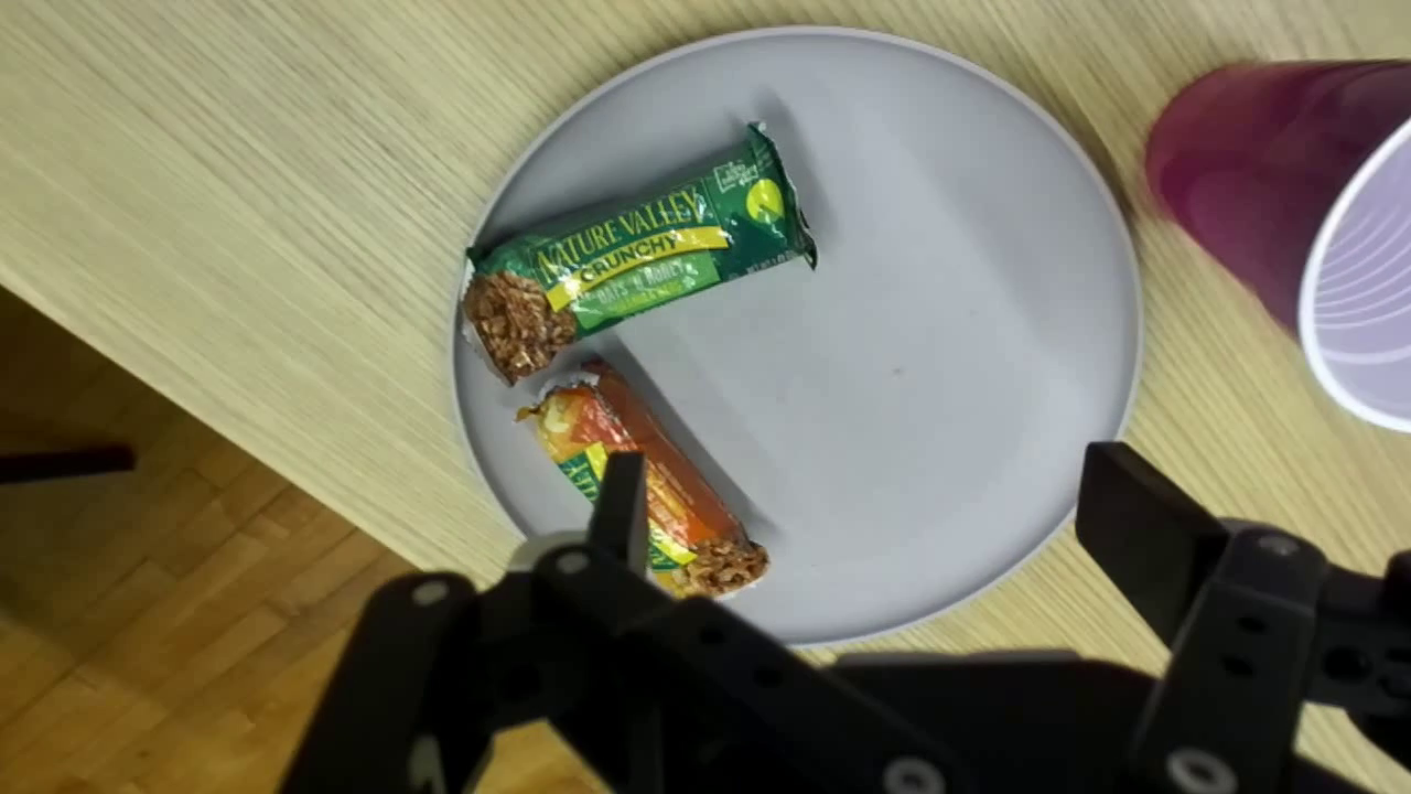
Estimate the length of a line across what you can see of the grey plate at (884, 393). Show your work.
Real size ≈ 18.2 cm
Opposite edges: (668, 429), (1066, 135)
Size in pixels = √((1066 − 668)² + (429 − 135)²) = 495 px
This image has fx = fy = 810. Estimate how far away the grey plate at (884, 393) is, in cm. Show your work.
Distance = focal length × real size ÷ size in pixels = 810 × 18.2 ÷ 495 = 29.8 cm
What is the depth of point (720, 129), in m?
0.278
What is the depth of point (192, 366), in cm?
33.4
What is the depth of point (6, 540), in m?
1.373
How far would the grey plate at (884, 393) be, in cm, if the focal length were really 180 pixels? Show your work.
Distance = focal length × real size ÷ size in pixels = 180 × 18.2 ÷ 495 = 6.6 cm
